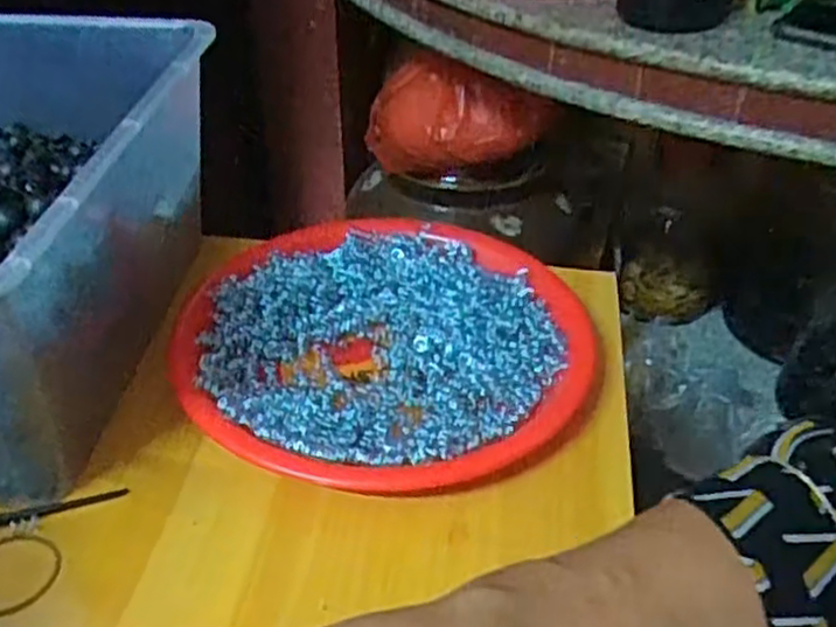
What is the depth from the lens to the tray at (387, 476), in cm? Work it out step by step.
Opposite edges: (168, 355), (601, 358)
Physical span across the view ~ 24.3 cm
Span in pixels = sqrt((601 - 168)**2 + (358 - 355)**2) = 433 px
Focal length ~ 840 px
Depth = focal length * physical span / span in pixels = 840 * 24.3 / 433 = 47.1 cm
